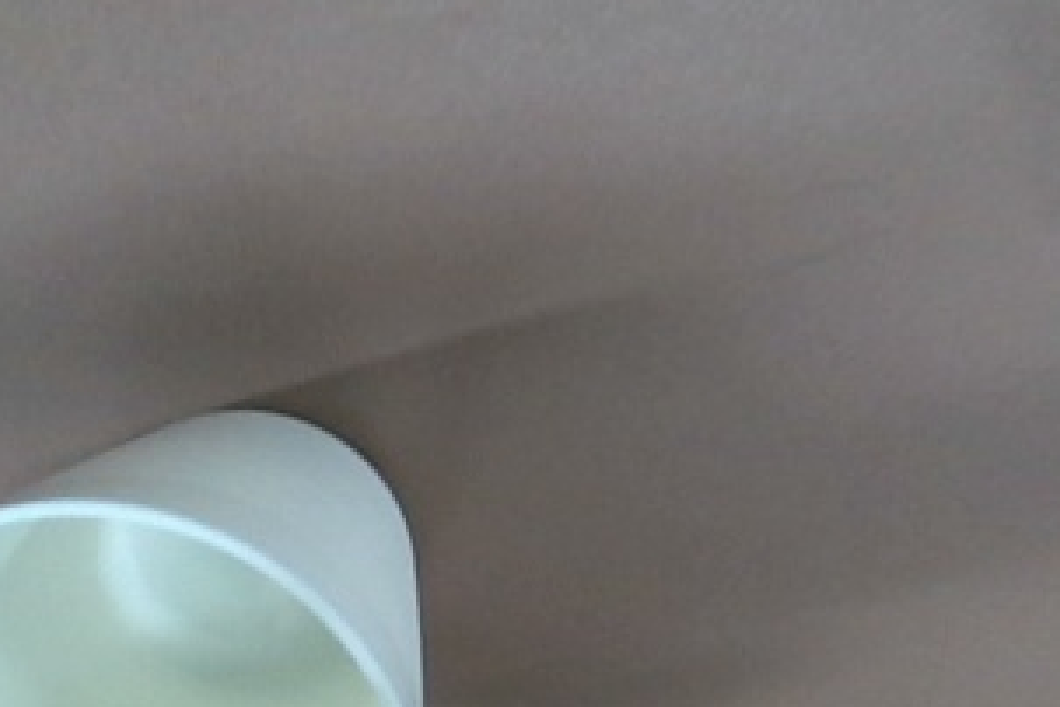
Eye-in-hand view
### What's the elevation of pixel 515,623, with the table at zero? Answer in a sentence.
Pixel 515,623 is 0 mm above the table.

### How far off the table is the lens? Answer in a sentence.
The lens's height over the table is 223 mm.

